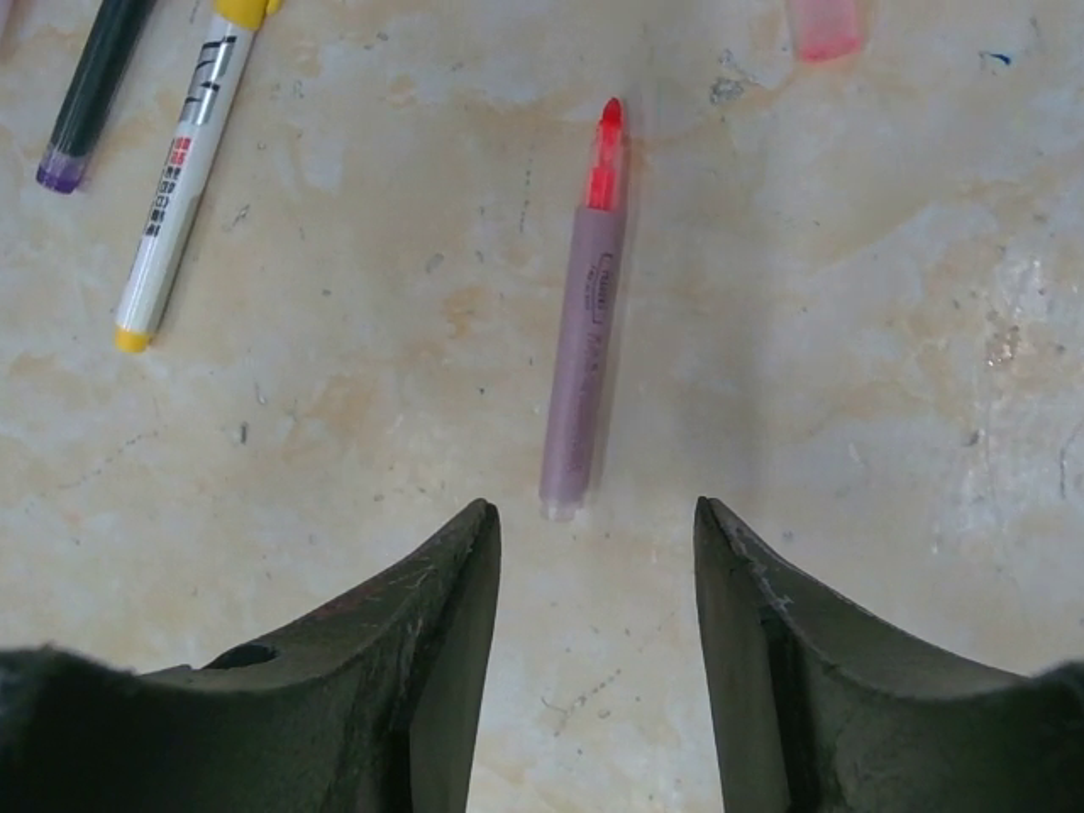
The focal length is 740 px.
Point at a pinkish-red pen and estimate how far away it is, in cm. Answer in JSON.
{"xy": [588, 300], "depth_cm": 18.0}
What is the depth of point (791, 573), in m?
0.104
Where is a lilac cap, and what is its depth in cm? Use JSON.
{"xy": [60, 168], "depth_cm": 20.9}
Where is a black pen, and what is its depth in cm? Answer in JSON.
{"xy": [95, 80], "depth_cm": 20.0}
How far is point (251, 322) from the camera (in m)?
0.213
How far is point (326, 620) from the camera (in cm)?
8.5
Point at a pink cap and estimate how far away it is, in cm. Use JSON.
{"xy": [829, 33], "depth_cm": 16.3}
